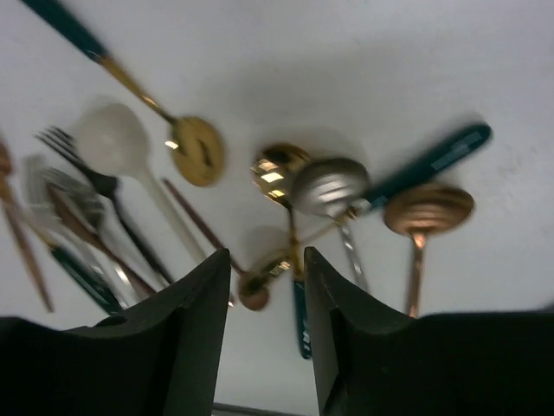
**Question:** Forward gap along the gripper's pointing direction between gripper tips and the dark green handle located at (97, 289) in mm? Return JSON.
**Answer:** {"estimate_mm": 64}

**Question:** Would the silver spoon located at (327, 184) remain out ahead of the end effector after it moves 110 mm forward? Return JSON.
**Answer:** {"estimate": false}

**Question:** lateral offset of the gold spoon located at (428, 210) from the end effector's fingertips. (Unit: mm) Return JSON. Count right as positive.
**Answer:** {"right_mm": 88}

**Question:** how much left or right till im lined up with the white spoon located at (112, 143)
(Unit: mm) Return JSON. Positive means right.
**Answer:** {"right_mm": -102}

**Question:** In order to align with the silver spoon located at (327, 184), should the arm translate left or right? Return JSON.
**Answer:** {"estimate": "right"}

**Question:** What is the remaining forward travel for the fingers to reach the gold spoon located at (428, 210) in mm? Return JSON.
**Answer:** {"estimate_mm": 40}

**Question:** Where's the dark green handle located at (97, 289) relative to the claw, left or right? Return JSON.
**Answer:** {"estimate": "left"}

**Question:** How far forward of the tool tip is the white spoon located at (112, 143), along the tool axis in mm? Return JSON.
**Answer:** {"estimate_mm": 95}

